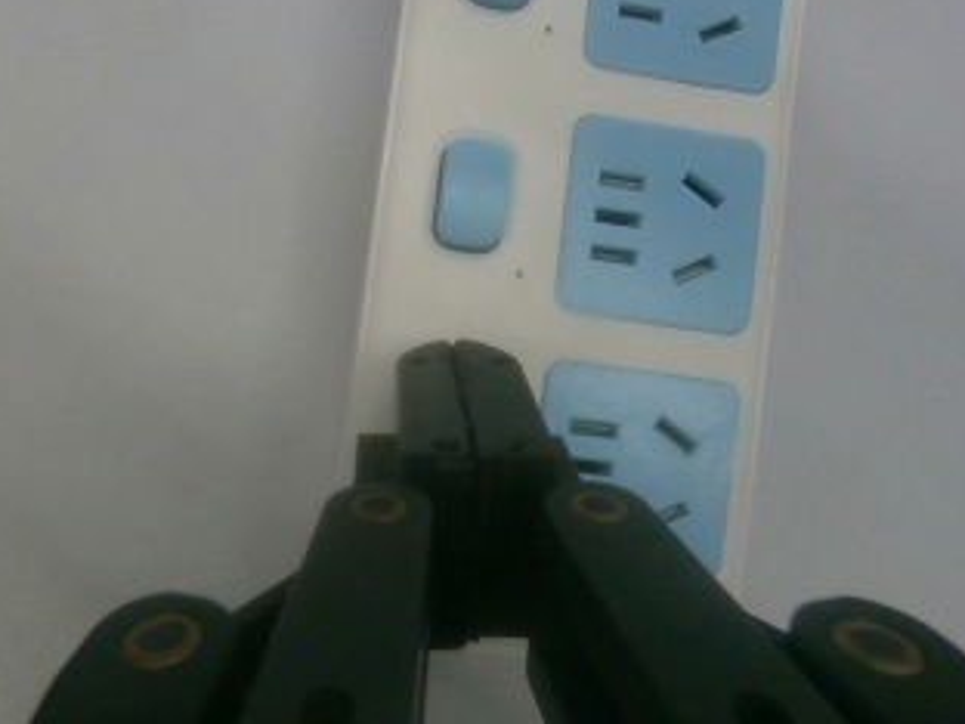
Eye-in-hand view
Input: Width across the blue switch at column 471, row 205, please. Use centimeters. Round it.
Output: About 1 cm
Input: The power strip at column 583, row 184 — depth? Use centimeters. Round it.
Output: About 11 cm
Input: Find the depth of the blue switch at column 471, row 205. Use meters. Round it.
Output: About 0.11 m
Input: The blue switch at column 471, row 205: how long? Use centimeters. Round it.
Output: About 2 cm
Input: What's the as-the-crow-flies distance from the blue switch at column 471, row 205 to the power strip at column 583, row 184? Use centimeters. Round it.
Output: About 2 cm
